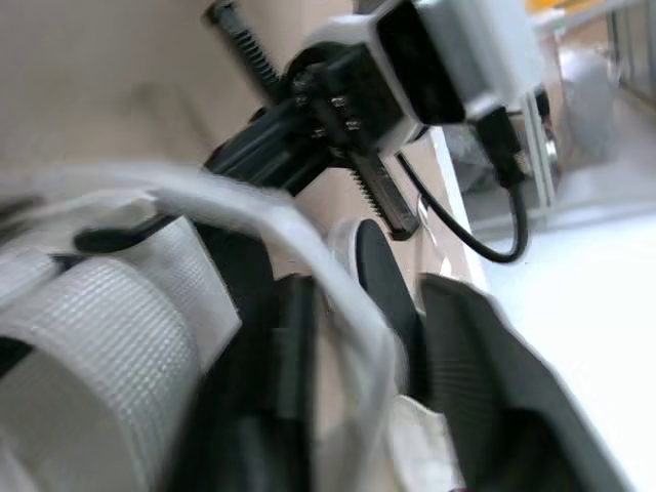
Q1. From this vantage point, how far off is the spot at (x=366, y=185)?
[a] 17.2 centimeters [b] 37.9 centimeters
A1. [a] 17.2 centimeters

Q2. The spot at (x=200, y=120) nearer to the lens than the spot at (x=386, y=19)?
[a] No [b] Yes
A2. [a] No

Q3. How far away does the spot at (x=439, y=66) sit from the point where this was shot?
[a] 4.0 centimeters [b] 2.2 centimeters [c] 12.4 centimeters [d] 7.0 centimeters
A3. [c] 12.4 centimeters

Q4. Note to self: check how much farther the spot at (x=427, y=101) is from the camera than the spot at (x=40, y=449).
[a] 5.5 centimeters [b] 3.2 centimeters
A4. [a] 5.5 centimeters

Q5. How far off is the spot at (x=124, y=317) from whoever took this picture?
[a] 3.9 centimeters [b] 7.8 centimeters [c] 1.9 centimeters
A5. [b] 7.8 centimeters

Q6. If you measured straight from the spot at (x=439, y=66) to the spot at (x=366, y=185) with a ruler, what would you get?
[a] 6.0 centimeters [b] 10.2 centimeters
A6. [a] 6.0 centimeters

